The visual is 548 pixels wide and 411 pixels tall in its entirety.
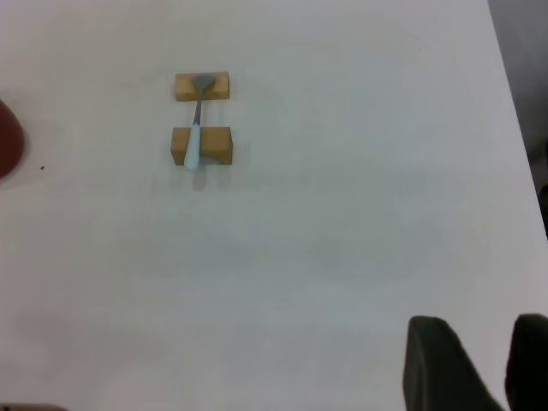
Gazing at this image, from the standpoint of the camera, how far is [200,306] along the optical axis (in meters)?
0.483

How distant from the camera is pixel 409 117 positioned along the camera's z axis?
0.589 meters

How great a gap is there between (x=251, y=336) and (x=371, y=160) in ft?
0.752

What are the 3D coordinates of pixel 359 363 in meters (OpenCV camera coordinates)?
(0.078, 0.134, 0.457)

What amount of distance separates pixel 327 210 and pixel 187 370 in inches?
8.09

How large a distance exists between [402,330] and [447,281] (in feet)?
0.222

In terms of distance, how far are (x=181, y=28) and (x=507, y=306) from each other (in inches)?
19.36

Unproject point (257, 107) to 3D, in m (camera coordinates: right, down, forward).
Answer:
(-0.014, -0.118, 0.599)

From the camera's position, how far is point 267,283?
49.3cm

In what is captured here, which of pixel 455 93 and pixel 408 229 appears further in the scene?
pixel 455 93

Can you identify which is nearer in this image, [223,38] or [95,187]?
[95,187]

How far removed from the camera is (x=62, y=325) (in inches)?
18.73

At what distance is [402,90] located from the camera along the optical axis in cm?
60.9

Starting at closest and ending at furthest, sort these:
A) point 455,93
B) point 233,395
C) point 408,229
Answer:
point 233,395, point 408,229, point 455,93

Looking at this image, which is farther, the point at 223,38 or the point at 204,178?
the point at 223,38

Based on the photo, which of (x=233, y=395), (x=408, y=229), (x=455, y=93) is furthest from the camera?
(x=455, y=93)

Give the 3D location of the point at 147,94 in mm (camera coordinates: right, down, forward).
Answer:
(-142, -134, 608)

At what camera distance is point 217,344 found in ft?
1.529

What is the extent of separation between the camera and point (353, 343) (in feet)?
1.527

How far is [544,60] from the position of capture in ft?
3.043

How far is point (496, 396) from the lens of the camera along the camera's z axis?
0.441 meters

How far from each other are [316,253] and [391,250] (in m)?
0.073

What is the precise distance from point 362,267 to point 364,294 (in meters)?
0.028
